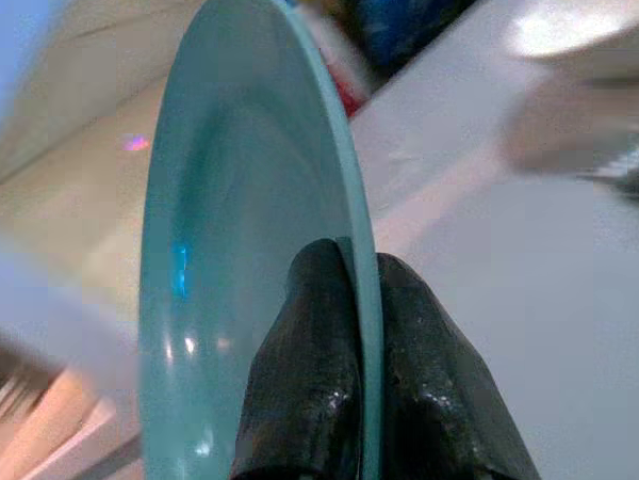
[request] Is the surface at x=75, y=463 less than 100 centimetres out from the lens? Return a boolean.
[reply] true
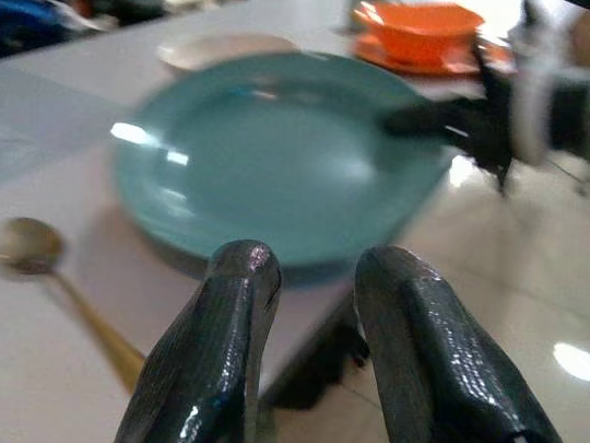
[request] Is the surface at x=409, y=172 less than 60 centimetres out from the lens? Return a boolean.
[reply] true
